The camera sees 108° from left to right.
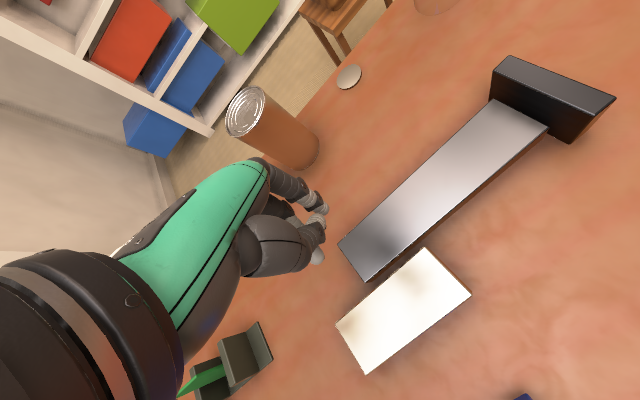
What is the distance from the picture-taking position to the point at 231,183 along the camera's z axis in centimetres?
10.7

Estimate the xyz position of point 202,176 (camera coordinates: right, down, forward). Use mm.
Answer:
(-986, -197, 1967)

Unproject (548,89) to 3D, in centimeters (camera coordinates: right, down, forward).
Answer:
(19.7, -9.5, 20.2)

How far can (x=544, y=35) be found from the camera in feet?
0.852

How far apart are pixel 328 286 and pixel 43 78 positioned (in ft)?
8.522

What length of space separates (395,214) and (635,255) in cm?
19.1

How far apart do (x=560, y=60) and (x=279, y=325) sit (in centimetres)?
47.0

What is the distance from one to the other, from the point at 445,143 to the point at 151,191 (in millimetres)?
2426

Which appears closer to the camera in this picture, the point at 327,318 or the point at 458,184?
the point at 458,184

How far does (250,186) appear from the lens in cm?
11.2

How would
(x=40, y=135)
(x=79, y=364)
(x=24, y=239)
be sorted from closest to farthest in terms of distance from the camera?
(x=79, y=364) → (x=24, y=239) → (x=40, y=135)

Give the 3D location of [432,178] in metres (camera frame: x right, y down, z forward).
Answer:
(0.125, -0.024, 0.262)

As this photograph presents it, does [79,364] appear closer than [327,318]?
Yes

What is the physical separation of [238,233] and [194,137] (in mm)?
2453

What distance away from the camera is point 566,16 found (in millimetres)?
253

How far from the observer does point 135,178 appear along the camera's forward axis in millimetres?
2041

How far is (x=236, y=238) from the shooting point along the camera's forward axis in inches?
3.57

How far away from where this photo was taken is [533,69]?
0.692 feet

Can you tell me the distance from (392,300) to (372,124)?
0.784 feet

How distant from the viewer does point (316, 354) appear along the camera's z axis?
1.021ft

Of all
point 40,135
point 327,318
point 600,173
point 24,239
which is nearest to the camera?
point 600,173

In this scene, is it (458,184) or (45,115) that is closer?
(458,184)

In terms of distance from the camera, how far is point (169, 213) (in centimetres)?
8.9
